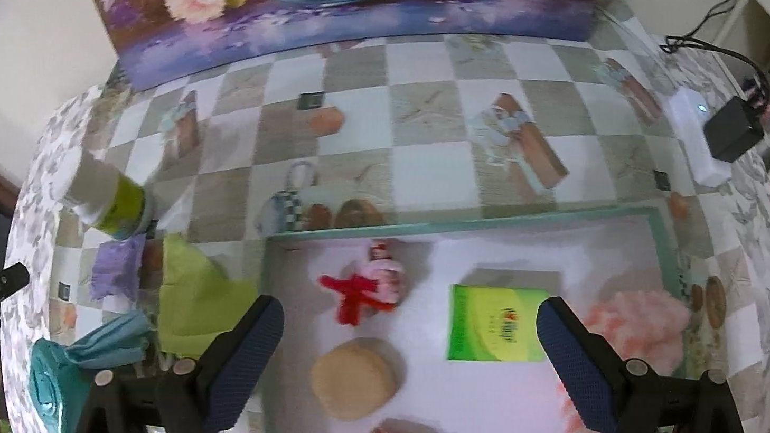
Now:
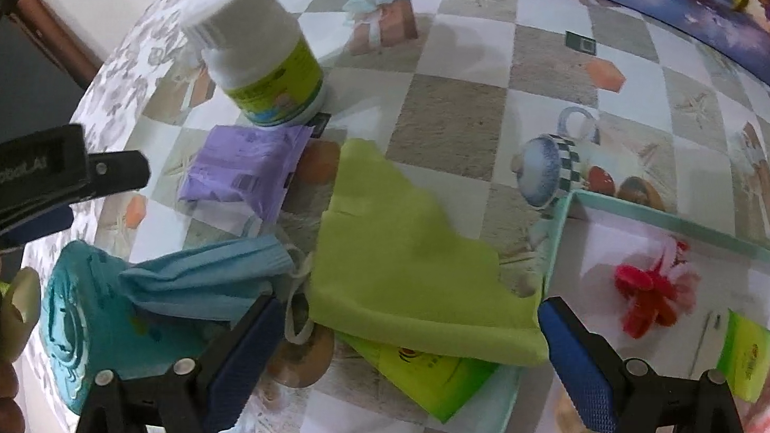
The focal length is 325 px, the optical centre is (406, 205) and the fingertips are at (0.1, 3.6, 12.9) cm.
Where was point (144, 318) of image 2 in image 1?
[84, 373]
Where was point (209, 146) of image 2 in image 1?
[98, 259]
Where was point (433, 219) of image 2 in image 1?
[208, 275]
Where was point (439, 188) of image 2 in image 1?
[216, 253]
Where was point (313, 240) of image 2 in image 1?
[159, 305]
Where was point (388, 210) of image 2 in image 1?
[189, 277]
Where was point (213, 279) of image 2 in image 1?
[113, 340]
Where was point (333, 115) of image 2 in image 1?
[158, 220]
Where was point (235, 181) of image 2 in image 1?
[113, 281]
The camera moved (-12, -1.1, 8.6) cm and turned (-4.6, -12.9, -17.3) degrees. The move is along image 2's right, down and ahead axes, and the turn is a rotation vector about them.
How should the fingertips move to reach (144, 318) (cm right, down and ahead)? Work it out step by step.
Same point in image 1: (84, 373)
Lens distortion: too large to triangulate
Estimated depth ≈ 11.6 cm
Right of the camera ≈ -13.2 cm
Down from the camera ≈ 5.7 cm
Offset = (right, down, depth) - fingertips = (-13.2, 5.7, 11.6) - (0.1, 3.6, 12.9) = (-13.3, 2.1, -1.3) cm
Would the fingertips close on that exact spot? no
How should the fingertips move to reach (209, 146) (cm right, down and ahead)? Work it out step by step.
Same point in image 1: (98, 259)
Lens distortion: too large to triangulate
Estimated depth ≈ 19.1 cm
Right of the camera ≈ -13.5 cm
Down from the camera ≈ -4.1 cm
Offset = (right, down, depth) - fingertips = (-13.5, -4.1, 19.1) - (0.1, 3.6, 12.9) = (-13.6, -7.7, 6.2) cm
Would the fingertips close on that exact spot? no
